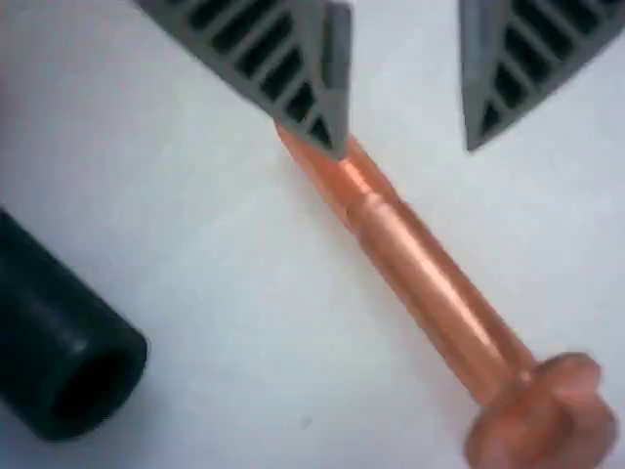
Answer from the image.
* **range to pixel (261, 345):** 8 in.
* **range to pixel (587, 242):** 7 in.
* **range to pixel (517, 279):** 7 in.
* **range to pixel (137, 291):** 8 in.
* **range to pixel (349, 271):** 7 in.
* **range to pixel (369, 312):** 8 in.
